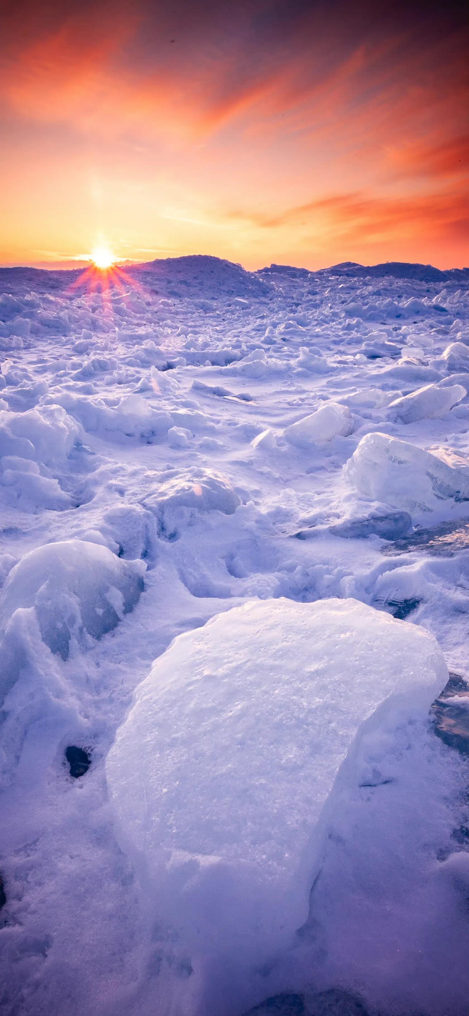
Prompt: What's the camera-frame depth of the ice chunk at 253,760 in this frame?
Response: 0.843 m

